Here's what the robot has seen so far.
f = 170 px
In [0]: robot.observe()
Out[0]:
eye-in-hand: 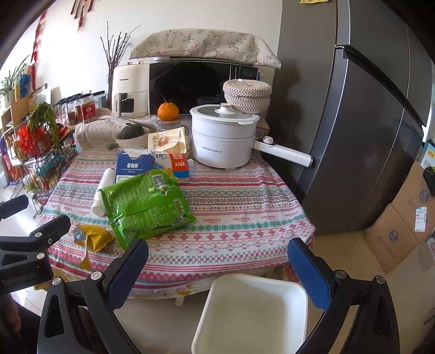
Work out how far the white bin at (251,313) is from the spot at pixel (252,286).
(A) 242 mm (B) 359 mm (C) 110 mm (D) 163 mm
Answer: C
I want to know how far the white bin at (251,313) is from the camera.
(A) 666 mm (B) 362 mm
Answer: B
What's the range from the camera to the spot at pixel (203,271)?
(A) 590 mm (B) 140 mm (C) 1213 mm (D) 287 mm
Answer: D
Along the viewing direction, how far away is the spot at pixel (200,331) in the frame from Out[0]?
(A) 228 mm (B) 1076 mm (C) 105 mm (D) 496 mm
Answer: A
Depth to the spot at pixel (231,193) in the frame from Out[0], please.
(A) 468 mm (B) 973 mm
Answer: A
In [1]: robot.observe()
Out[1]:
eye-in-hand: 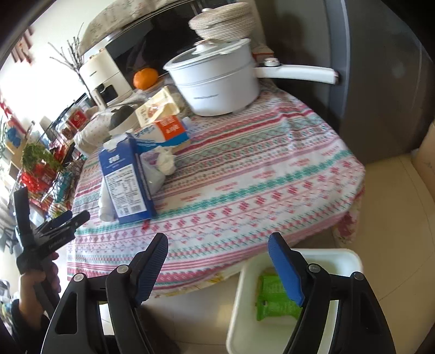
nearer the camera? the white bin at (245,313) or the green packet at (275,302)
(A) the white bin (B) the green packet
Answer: A
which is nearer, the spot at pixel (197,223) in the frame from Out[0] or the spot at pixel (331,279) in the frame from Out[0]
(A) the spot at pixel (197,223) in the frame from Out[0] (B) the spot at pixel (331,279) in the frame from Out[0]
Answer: B
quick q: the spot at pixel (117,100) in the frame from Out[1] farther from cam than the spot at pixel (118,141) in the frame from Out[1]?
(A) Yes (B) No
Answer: A
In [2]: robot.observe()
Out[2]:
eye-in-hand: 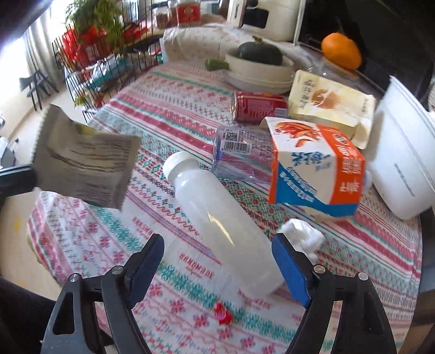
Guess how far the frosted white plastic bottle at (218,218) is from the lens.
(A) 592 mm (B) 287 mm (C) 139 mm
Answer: C
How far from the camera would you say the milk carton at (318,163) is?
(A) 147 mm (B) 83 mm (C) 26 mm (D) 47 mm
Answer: A
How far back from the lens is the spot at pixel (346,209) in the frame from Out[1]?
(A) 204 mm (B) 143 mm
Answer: A
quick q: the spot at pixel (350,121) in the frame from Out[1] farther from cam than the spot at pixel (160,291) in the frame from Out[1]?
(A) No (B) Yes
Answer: B
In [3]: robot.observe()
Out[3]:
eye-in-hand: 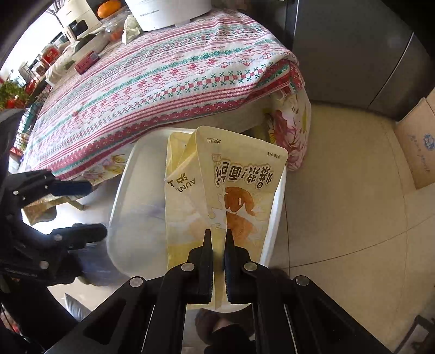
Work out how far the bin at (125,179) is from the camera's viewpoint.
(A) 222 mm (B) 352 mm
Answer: A
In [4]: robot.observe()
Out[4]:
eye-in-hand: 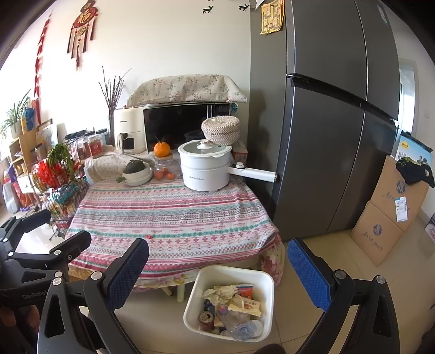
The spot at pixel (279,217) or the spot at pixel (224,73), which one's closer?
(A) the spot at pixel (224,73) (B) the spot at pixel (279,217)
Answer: B
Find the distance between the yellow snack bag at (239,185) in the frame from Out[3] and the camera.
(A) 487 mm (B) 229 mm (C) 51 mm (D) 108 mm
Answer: D
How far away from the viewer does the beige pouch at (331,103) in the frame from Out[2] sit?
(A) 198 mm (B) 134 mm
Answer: A
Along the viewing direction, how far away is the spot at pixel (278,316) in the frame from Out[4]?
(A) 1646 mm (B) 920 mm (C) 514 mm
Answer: C
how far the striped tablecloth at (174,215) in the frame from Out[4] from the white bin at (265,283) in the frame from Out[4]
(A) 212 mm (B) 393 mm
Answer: B
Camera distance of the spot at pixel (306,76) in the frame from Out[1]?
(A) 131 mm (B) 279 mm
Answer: B
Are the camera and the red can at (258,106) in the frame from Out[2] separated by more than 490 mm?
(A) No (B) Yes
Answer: A
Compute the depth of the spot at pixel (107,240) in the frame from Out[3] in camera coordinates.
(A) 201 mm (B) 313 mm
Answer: A
